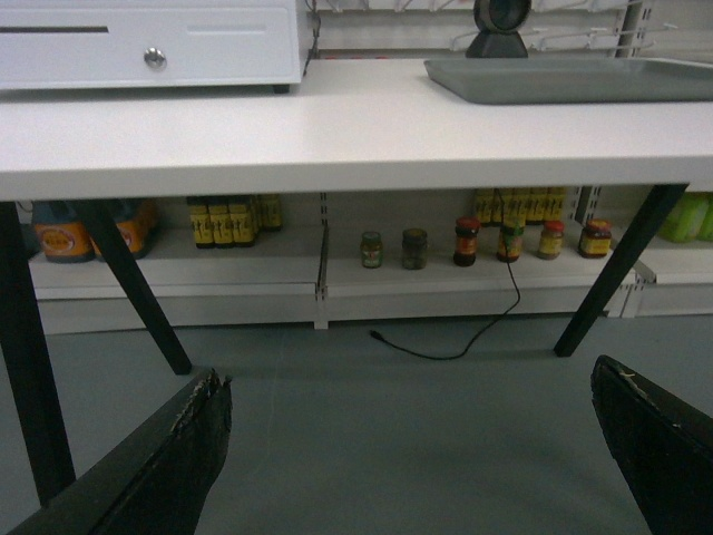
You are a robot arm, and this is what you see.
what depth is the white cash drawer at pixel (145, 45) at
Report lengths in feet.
1.5
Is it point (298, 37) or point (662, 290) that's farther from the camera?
point (662, 290)
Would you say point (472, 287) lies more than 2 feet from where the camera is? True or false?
True.
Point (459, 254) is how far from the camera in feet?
4.4
